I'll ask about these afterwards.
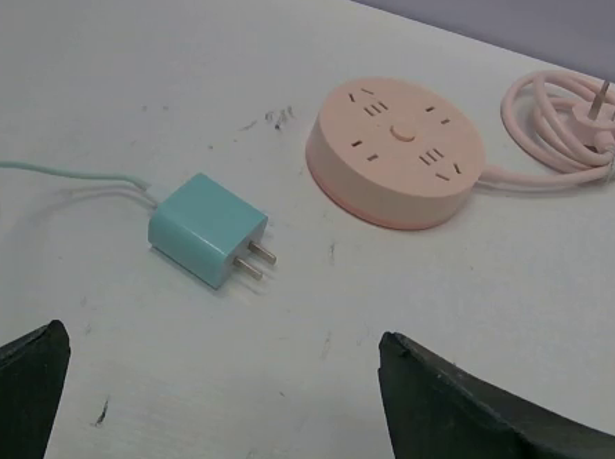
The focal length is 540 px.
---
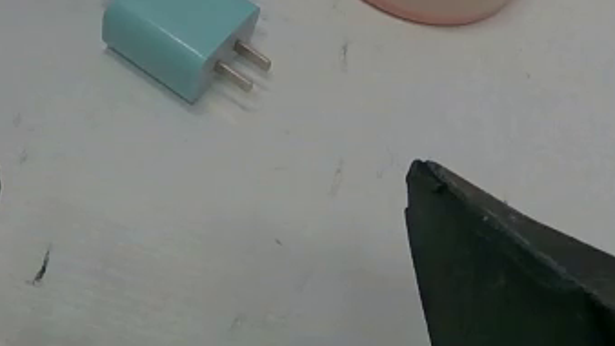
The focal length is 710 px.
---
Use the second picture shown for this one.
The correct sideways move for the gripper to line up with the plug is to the left.
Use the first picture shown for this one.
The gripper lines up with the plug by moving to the left.
